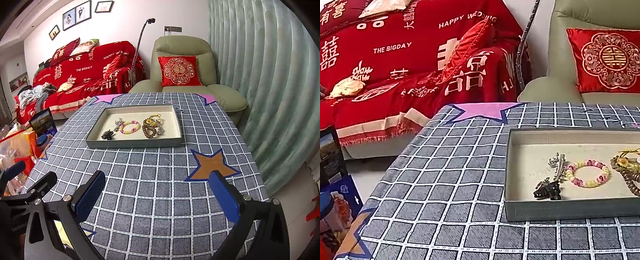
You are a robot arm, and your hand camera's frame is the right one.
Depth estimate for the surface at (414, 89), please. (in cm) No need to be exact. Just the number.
129
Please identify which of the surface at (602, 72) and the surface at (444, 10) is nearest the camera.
surface at (602, 72)
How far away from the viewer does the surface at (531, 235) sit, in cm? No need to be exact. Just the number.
30
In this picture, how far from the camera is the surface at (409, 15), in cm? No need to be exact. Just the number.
172
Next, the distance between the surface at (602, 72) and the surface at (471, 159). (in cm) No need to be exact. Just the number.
92
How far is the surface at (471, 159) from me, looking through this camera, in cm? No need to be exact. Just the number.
48
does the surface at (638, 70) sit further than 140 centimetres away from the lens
no
